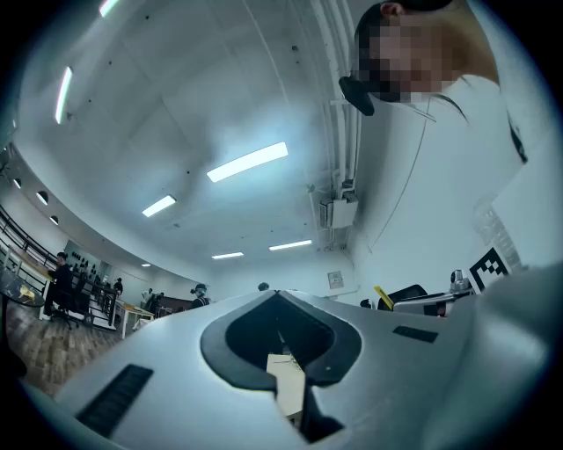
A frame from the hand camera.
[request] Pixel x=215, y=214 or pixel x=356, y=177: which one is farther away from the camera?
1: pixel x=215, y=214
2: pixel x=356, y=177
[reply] 1
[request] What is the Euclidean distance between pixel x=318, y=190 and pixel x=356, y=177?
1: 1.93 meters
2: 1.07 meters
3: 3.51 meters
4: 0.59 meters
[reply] 2
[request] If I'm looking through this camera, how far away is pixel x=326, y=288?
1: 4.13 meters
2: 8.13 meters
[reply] 1
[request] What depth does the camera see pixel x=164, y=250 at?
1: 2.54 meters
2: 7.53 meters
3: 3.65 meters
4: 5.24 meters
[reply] 3
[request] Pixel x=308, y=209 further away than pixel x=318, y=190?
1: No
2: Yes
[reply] 2
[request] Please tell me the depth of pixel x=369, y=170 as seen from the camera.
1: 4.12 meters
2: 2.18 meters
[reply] 2
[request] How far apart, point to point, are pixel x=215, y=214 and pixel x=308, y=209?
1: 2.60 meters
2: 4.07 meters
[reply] 1
